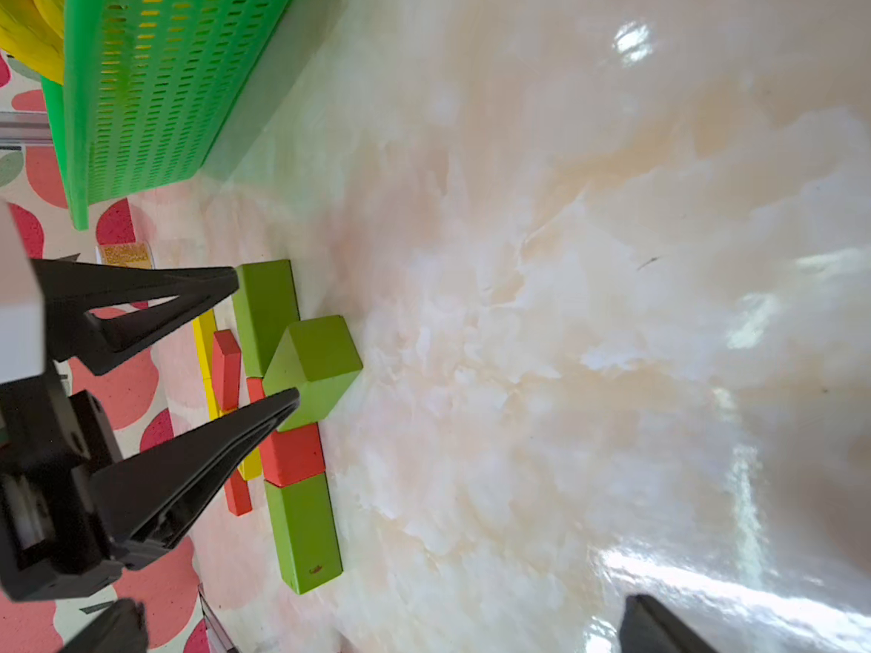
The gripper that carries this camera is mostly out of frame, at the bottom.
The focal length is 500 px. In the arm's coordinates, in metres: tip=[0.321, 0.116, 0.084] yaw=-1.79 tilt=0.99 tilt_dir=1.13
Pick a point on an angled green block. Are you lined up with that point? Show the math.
Angled green block: pixel (316, 370)
Spot straight below the gripper: (619, 496)
Error right in the picture ~ -0.137 m
Error up in the picture ~ 0.000 m
Picture right, in the arm's axes = (cos(yaw), sin(yaw)) = (cos(-1.79), sin(-1.79)) = (-0.217, -0.976)
Picture up, in the arm's axes = (-sin(yaw), cos(yaw)) = (0.976, -0.217)
Move = error right * picture right + error up * picture up = -0.137 * (-0.217, -0.976) + 0.000 * (0.976, -0.217) = (0.030, 0.134) m
Goal = tip + move = (0.321, 0.116) + (0.030, 0.134) = (0.351, 0.250) m
Distance to move = sqrt(0.030**2 + 0.134**2) = 0.137 m
Lined up (within 0.02 m)? 0.137 >= 0.02, so no
